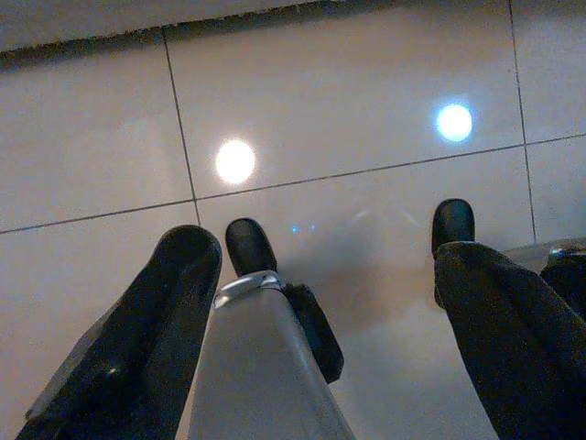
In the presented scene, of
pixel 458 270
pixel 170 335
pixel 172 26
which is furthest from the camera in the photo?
pixel 172 26

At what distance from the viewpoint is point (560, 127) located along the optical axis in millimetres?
610

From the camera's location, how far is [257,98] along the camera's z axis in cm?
58.5

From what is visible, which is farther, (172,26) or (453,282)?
(172,26)

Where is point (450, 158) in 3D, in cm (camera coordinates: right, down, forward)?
(25.3, -10.3, 60.7)

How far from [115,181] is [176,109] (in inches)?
5.86

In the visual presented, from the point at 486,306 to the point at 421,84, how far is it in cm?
59.3

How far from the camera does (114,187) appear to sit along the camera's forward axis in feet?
1.938

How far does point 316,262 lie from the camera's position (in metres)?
0.632

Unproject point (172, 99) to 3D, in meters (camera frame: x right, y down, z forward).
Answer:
(-0.191, -0.190, 0.581)

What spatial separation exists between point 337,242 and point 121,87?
16.59 inches

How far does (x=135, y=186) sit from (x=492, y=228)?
1.916 feet

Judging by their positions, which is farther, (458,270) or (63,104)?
(63,104)

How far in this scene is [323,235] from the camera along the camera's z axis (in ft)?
2.059

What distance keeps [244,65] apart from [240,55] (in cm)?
1.6

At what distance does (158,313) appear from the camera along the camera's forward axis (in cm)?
6.7

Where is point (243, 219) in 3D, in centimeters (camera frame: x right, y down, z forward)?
(-8.6, -0.3, 61.9)

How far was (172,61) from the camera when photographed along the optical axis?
0.576 meters

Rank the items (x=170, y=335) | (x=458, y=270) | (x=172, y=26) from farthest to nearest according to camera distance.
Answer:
(x=172, y=26) → (x=458, y=270) → (x=170, y=335)

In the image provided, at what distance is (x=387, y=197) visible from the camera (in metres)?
0.617

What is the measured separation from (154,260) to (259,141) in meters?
0.526

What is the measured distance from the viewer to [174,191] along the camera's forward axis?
1.953ft
